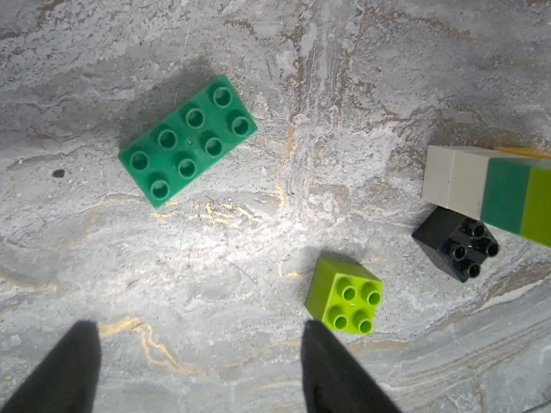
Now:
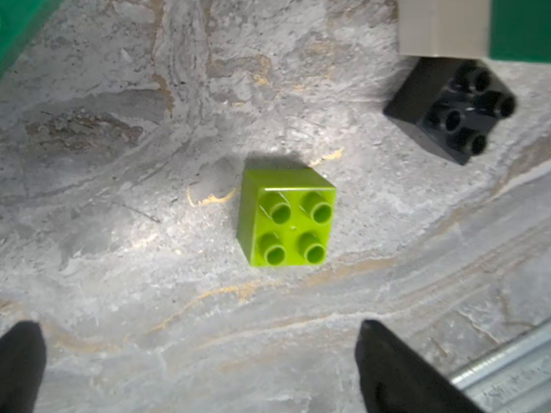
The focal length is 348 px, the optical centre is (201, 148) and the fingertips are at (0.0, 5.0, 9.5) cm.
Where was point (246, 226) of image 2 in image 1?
[318, 298]
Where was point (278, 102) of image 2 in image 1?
[348, 217]
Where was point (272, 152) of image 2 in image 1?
[339, 249]
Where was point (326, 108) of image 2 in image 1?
[376, 226]
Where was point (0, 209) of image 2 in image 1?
[159, 254]
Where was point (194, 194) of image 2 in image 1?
[283, 268]
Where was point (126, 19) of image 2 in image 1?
[269, 149]
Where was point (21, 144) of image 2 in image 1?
[186, 214]
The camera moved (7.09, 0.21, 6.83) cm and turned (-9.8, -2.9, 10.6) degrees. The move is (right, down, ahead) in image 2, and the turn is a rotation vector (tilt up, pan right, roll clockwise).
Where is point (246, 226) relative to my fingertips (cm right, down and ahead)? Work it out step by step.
Same point in image 1: (318, 298)
Lens distortion: small
Without the rotation = (318, 298) rotated by (9.8, 2.9, -10.6) degrees = (351, 210)
Shift in x = 351 - 246 = 105 px
Pixels from centre = 351 - 201 = 150 px
Depth = (focal length * move right - pixels from centre * move ahead) / shift = (348 * 7.09 - 150 * 6.83) / 105 = (2467.32 - 1024.5) / 105 = 1442.82 / 105 = 13.7 cm
Right of the camera ~ 1.8 cm
Down from the camera ~ 2.9 cm
Offset = (right, down, depth) - fingertips = (1.8, 2.9, 13.7) - (0.0, 5.0, 9.5) = (1.8, -2.1, 4.2) cm
Between the fingers? no
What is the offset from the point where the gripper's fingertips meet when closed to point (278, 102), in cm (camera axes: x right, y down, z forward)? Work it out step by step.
Same point in image 1: (348, 217)
Lens distortion: small
Without the rotation = (348, 217) rotated by (9.8, 2.9, -10.6) degrees = (372, 128)
Shift in x = 372 - 278 = 94 px
Pixels from centre = 372 - 201 = 171 px
Depth = (focal length * move right - pixels from centre * move ahead) / shift = (348 * 7.09 - 171 * 6.83) / 94 = (2467.32 - 1167.93) / 94 = 1299.39 / 94 = 13.8 cm
Right of the camera = (x - centre x) * depth / focal length = (278 - 201) * 13.8 / 348 = 3.1 cm
Down from the camera = (y - centre y) * depth / focal length = (102 - 148) * 13.8 / 348 = -1.8 cm
Offset = (right, down, depth) - fingertips = (3.1, -1.8, 13.8) - (0.0, 5.0, 9.5) = (3.1, -6.8, 4.3) cm
Between the fingers? no
